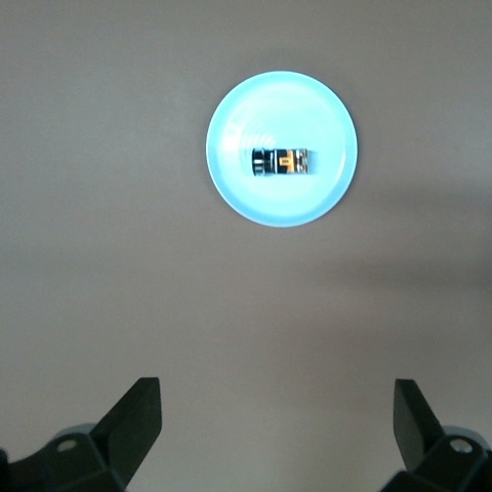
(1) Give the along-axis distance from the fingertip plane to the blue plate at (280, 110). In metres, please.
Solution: 0.341 m.
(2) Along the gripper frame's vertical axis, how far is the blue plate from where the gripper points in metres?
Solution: Up 0.205 m.
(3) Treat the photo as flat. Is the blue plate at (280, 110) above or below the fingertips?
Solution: Above.
